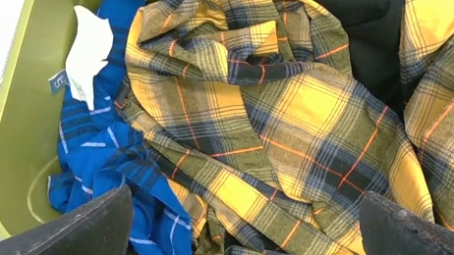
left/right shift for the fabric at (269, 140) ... 21 millimeters right
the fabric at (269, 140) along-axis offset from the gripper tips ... 165 millimeters
